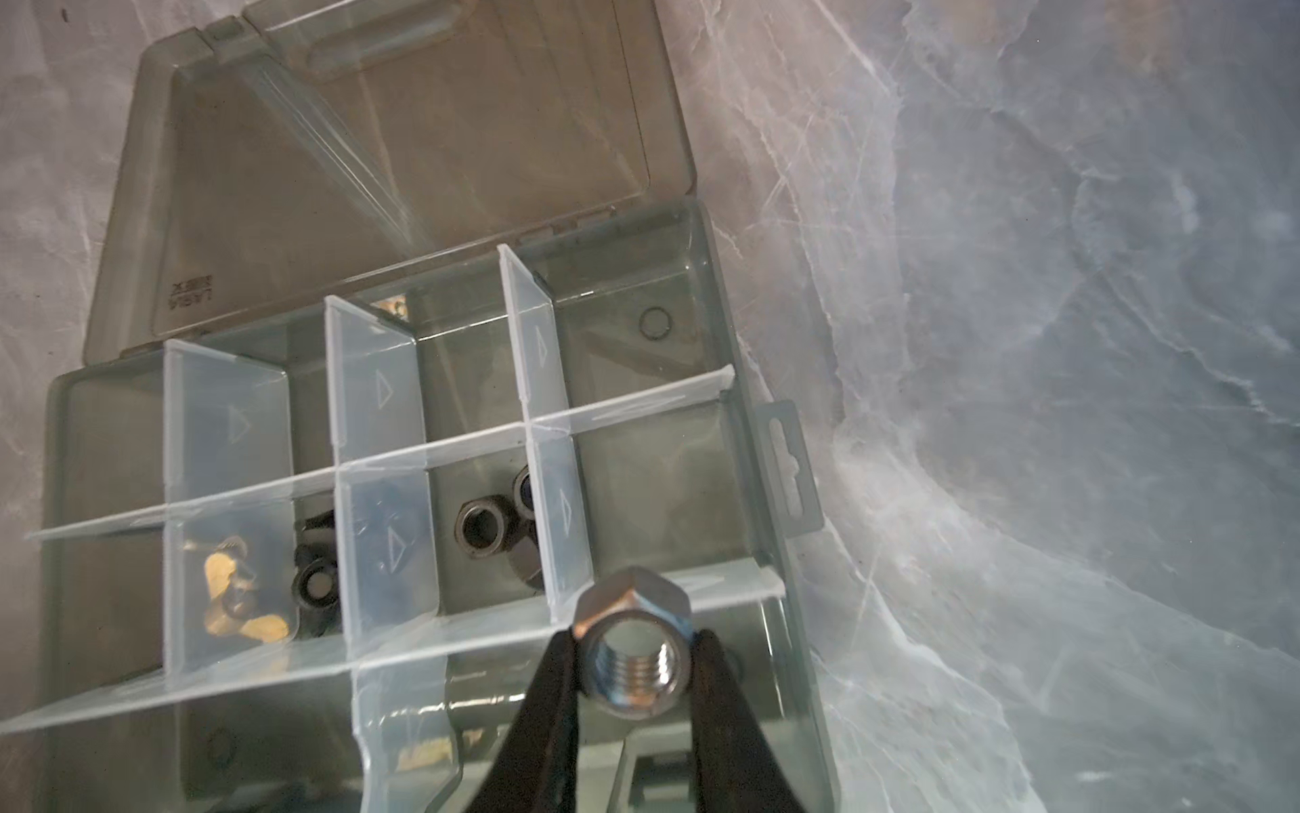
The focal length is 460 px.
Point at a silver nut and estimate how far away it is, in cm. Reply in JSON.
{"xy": [638, 675], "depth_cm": 9.4}
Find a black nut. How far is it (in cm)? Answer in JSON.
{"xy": [485, 520], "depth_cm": 20.5}
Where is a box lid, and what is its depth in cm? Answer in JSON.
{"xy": [354, 139], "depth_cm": 25.6}
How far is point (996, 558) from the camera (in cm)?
17.9
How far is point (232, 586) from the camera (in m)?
0.19
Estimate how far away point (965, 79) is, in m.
0.21
